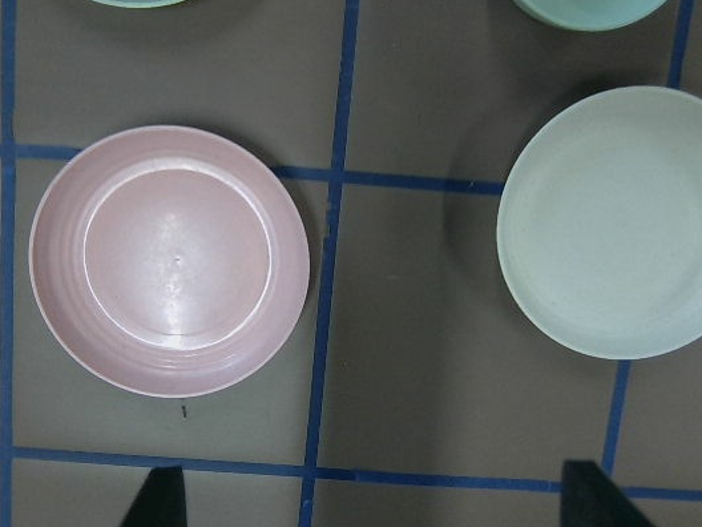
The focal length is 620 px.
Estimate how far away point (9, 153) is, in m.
0.46
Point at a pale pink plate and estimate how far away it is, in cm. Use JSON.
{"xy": [168, 252], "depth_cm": 47.1}
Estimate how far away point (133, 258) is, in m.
0.47
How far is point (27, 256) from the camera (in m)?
0.47
